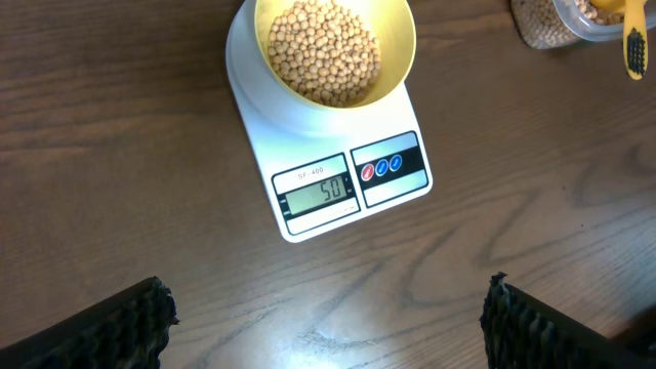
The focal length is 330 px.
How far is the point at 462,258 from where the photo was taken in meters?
0.338

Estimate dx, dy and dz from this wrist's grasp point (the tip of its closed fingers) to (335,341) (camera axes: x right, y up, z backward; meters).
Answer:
(0.005, -0.110, -0.207)

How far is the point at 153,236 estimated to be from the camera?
0.274 meters

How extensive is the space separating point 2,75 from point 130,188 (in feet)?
0.419

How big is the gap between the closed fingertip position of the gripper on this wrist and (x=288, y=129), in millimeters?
193

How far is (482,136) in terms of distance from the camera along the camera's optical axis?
0.353 m

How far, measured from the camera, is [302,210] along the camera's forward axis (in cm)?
28.7

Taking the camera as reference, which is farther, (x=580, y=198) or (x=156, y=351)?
(x=580, y=198)

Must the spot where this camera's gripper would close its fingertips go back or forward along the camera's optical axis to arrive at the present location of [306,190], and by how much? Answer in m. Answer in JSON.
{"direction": "forward", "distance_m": 0.191}

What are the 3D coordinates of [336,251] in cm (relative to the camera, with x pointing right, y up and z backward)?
(0.5, -6.2, -30.9)

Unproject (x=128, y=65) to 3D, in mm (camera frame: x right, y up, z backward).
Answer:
(-171, 101, -279)

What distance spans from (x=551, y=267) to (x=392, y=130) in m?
0.239

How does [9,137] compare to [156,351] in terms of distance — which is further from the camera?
[9,137]

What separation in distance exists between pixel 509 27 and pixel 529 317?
0.391 m

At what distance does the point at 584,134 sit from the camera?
385 mm

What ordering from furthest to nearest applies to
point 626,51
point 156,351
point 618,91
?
point 618,91 > point 626,51 > point 156,351

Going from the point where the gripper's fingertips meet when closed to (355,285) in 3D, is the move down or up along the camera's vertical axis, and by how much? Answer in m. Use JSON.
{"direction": "down", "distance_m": 0.060}

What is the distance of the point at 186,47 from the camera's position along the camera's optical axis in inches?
11.46

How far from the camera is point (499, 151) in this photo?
0.357 meters

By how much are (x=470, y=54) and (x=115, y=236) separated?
0.384 m

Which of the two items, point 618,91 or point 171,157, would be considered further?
point 618,91

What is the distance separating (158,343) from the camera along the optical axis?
3.72 inches

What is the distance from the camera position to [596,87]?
0.394m

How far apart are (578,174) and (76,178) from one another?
502 millimetres

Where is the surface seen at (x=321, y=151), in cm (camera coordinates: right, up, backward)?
(-0.8, 2.9, -28.8)

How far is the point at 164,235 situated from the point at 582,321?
1.448 ft

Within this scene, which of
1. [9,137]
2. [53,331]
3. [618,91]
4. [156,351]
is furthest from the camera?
[618,91]
